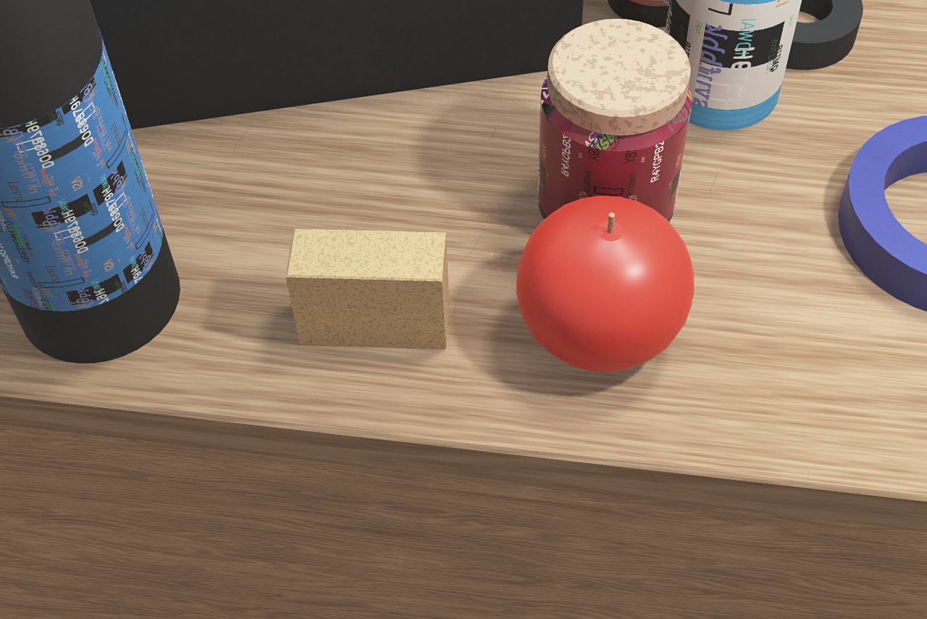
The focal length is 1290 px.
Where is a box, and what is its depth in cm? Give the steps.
Position in the image: (369, 288)
Endpoints: (287, 286), (448, 290)
Apparent size = sqrt((448 - 287)^2 + (290 - 286)^2) = 161 px
Physical size: about 7.0 cm
Distance from the camera = focal length * physical size / apparent size = 1290 * 7.0 / 161 = 56.1 cm
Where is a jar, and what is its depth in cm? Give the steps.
Position in the image: (613, 117)
Endpoints: (540, 117), (688, 122)
Apparent size = sqrt((688 - 540)^2 + (122 - 117)^2) = 148 px
Physical size: about 6.5 cm
Distance from the camera = focal length * physical size / apparent size = 1290 * 6.5 / 148 = 56.7 cm
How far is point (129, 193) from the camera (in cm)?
53.6
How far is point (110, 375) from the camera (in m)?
0.586
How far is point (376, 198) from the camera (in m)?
0.647
